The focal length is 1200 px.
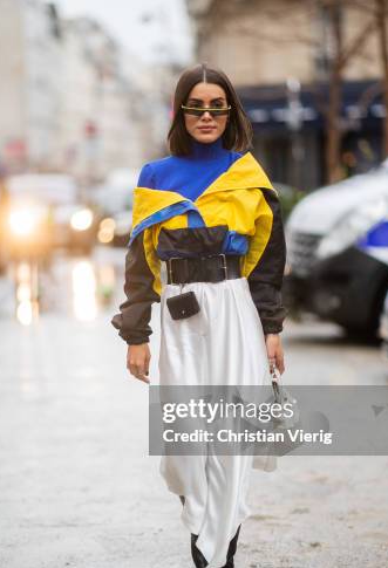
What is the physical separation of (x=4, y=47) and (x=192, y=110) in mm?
77037

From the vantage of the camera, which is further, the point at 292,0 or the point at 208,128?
the point at 292,0

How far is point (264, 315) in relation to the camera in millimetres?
4060

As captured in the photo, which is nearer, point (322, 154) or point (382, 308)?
point (382, 308)

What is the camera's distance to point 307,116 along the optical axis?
106ft

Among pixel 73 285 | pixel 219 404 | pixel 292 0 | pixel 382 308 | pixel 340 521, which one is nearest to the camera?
pixel 219 404

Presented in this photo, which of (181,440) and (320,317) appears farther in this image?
(320,317)

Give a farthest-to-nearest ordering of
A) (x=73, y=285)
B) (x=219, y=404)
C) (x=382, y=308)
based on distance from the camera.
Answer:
1. (x=73, y=285)
2. (x=382, y=308)
3. (x=219, y=404)

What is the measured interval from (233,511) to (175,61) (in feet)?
214

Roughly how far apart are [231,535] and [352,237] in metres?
6.66

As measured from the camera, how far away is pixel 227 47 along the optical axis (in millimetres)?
34033

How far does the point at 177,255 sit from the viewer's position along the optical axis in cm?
396

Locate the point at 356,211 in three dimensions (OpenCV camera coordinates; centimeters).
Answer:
(140, -63, 1032)

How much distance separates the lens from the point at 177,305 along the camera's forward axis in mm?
3902

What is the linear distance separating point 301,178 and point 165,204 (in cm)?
3114

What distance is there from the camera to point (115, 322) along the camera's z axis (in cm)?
410

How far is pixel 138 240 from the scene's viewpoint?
4015 mm

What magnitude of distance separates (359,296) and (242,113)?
631 centimetres

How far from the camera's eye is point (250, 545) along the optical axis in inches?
187

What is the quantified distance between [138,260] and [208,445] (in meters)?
0.66

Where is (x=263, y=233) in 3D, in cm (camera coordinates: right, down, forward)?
(23, -17, 403)

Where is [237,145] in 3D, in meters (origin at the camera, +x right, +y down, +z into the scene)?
(0.15, -0.47, 4.06)

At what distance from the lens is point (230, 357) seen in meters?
3.89
